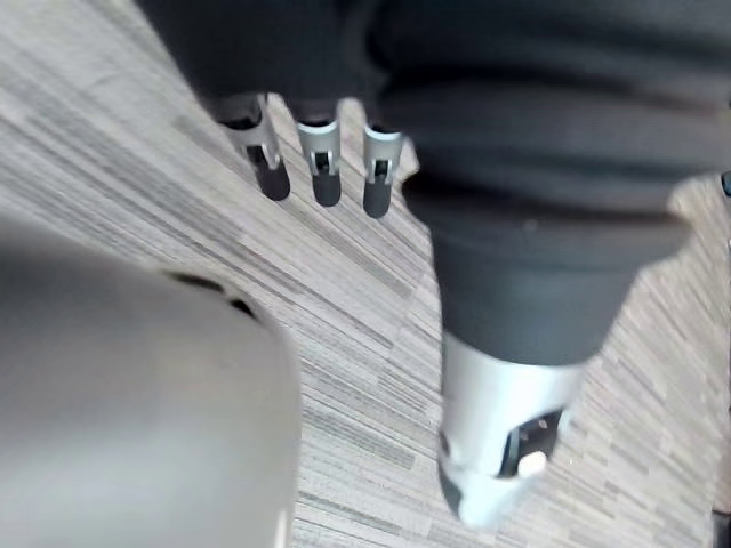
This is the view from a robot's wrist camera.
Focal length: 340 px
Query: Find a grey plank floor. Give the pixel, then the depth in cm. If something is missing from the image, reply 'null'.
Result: column 342, row 287, 62.2 cm
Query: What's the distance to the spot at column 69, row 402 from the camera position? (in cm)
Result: ~10.8 cm
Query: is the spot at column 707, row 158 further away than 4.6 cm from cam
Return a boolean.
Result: true
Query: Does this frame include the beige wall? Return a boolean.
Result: false
